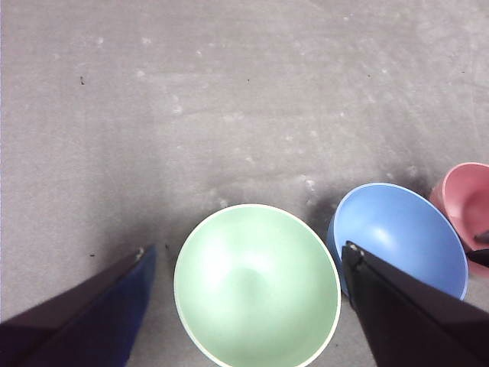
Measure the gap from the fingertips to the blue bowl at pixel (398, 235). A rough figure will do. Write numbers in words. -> Thirty-four centimetres.
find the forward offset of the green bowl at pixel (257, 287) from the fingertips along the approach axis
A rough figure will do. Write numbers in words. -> Twenty centimetres.
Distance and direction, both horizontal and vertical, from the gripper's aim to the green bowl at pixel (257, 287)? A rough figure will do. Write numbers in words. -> Right one centimetre and down sixteen centimetres.
